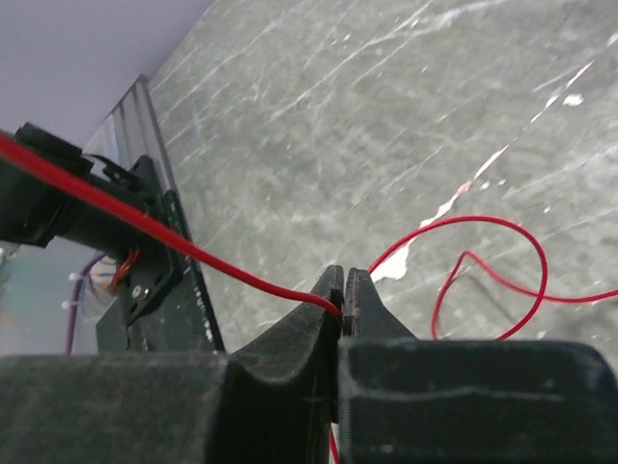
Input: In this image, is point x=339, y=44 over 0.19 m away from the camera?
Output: yes
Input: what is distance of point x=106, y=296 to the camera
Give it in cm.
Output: 45.6 cm
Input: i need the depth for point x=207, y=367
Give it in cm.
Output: 3.5 cm
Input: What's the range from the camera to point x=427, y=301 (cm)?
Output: 22.4 cm
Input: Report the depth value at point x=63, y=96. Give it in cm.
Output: 64.6 cm
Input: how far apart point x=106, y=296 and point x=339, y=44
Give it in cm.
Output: 31.8 cm
